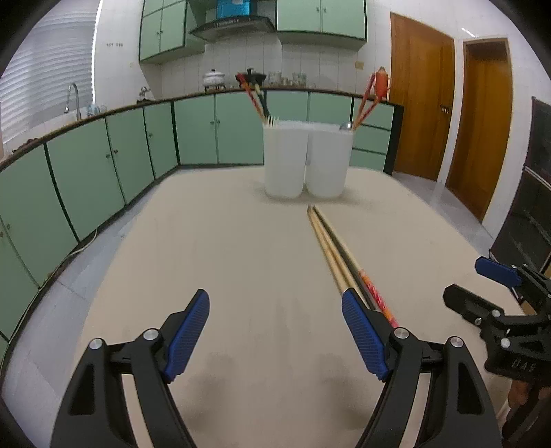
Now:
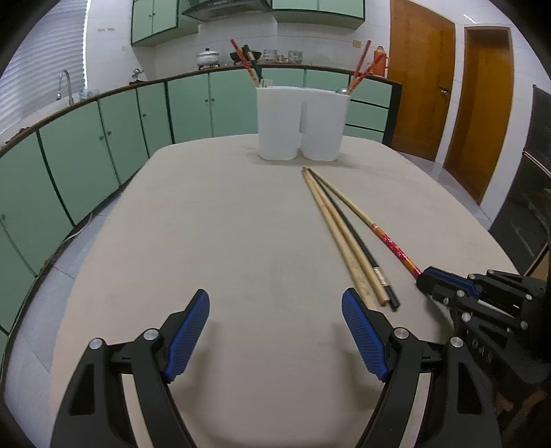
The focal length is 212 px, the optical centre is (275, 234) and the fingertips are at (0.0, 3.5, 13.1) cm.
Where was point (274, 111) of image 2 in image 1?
[281, 149]
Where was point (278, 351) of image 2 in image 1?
[281, 379]
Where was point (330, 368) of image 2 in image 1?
[328, 393]
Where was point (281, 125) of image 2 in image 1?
[287, 163]
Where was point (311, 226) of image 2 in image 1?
[315, 271]
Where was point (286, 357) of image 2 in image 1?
[288, 384]
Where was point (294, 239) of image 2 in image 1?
[300, 283]
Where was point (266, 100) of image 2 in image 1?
[272, 138]
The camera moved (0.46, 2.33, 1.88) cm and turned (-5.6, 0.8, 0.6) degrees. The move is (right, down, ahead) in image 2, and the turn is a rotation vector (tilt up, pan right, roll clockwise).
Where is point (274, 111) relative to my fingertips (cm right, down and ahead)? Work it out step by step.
In image 1: (281, 149)
Lens distortion: too large to triangulate
Estimated depth: about 27.6 cm
Right of the camera: about -0.1 cm
Down from the camera: about -18.3 cm
From the fingertips = (right, down, depth) - fingertips = (-0.1, -18.3, 27.6) - (0.0, 3.5, 13.1) = (-0.1, -21.8, 14.5) cm
Between the fingers? no
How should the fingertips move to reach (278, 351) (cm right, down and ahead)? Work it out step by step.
In image 1: (281, 379)
Lens distortion: too large to triangulate
Estimated depth: about 12.0 cm
Right of the camera: about 0.2 cm
Down from the camera: about 7.5 cm
From the fingertips = (right, down, depth) - fingertips = (0.2, 7.5, 12.0) - (0.0, 3.5, 13.1) = (0.2, 4.0, -1.1) cm
Between the fingers? no
